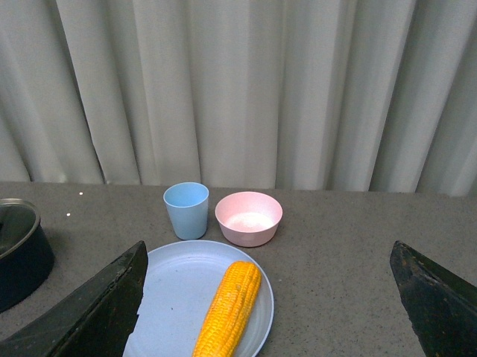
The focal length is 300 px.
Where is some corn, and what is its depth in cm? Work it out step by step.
Location: (232, 304)
Edges: (210, 305), (247, 319)
Span in pixels = √((247 − 210)² + (319 − 305)²) = 40 px
Actual span ≈ 4.8 cm
Distance = focal length × actual span ÷ span in pixels = 300 × 4.8 ÷ 40 = 36.0 cm
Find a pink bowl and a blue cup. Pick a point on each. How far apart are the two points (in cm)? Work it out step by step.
Pink bowl: at (249, 216), depth ≈ 58.6 cm
Blue cup: at (186, 198), depth ≈ 55.0 cm
Difference across the image ≈ 12.2 cm
Depth difference = 58.6 − 55.0 = 3.6 cm
Total distance = √(difference across the image² + depth difference²) = √(12.2² + 3.6²) = 12.7 cm
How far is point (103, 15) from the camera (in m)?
0.515
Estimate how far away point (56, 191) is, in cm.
67.3
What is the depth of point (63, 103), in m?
0.593
